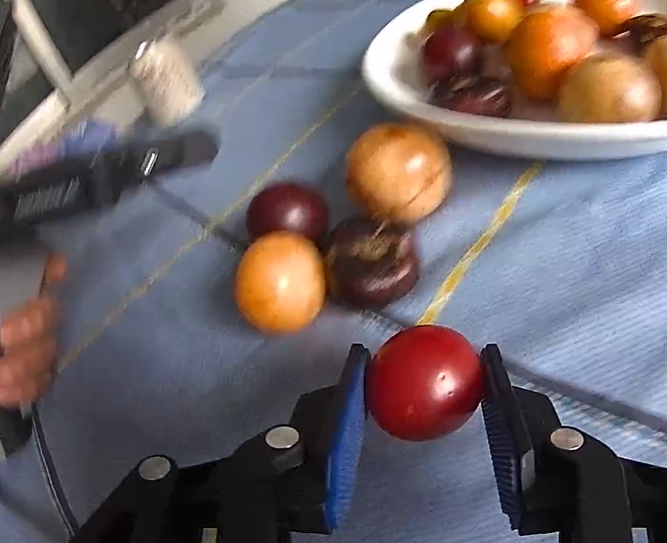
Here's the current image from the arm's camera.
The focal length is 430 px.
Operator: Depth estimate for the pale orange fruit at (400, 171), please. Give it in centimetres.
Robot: 16.6 cm or so.
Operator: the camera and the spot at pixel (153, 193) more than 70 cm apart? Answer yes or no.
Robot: no
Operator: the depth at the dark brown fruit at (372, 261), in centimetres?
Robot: Depth: 16.2 cm.
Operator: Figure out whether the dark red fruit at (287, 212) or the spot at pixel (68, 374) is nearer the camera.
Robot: Should be the dark red fruit at (287, 212).
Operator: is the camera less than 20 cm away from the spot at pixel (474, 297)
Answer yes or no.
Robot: yes
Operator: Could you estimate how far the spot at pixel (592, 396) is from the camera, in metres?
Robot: Its depth is about 0.113 m.
